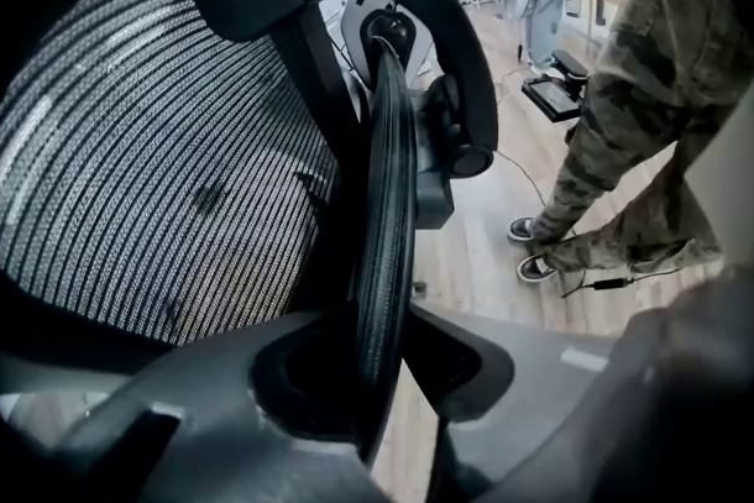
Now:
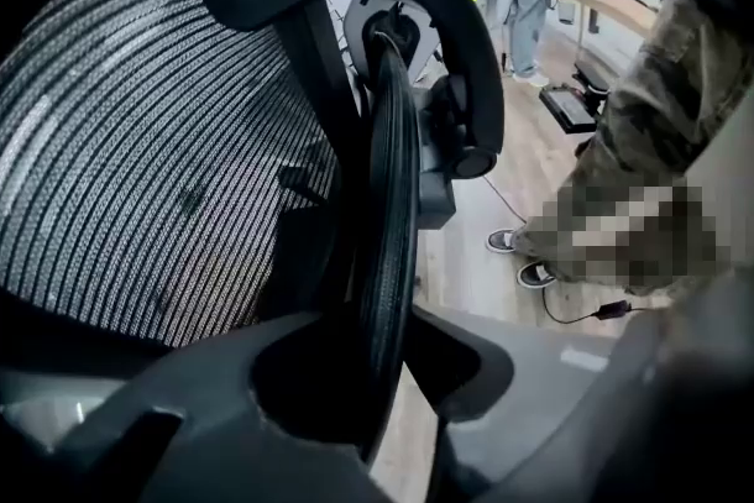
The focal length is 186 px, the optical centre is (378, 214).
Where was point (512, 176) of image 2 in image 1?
[546, 165]
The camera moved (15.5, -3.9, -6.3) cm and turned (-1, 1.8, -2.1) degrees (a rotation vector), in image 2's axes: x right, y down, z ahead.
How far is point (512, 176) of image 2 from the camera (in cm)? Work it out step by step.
Match in image 1: (546, 165)
Lens distortion: too large to triangulate
Estimated depth ≈ 87.8 cm
